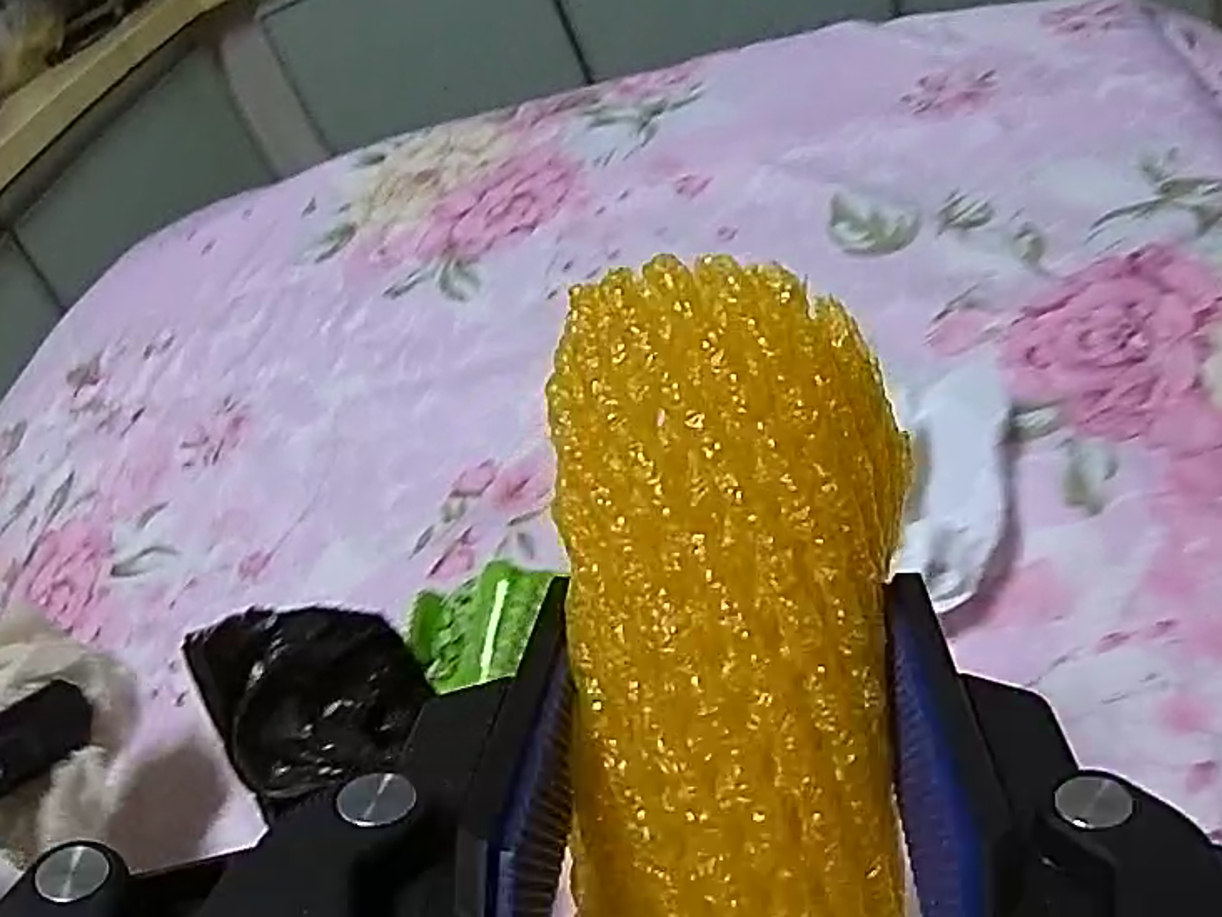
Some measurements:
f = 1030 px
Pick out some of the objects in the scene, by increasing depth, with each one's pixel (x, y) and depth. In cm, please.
black plastic bag: [302, 702], 18.9 cm
green plastic wrapper: [476, 632], 23.7 cm

